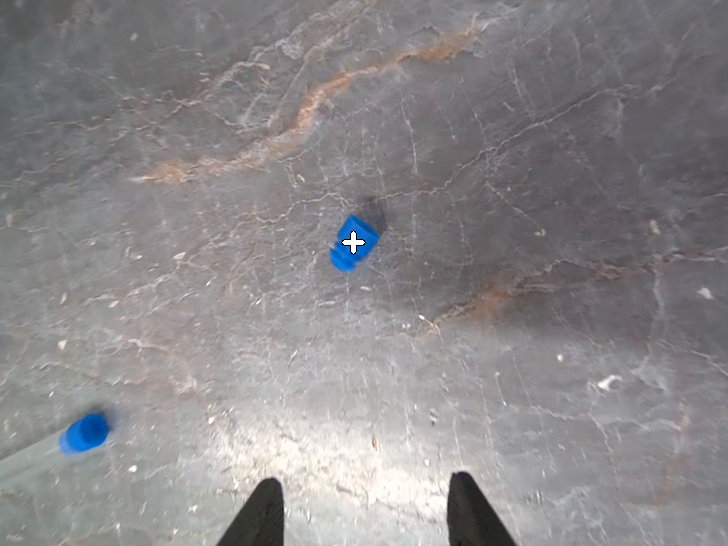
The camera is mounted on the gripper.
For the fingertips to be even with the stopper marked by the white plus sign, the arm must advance 9.0 centimeters.
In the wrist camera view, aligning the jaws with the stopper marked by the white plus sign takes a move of 0.5 centimeters left and 3.4 centimeters up.
